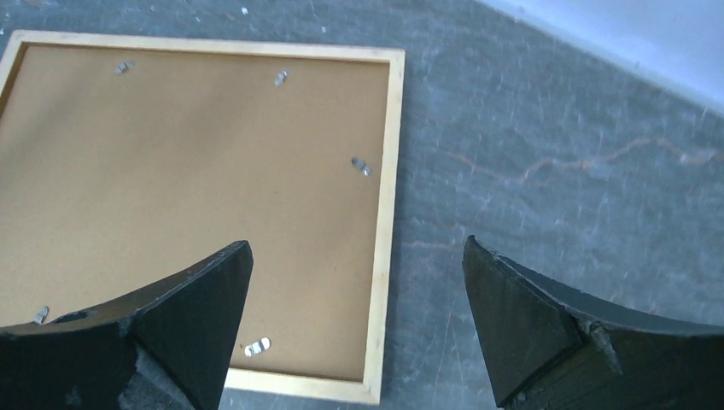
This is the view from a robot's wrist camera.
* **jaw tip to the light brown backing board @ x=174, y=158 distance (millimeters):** 296
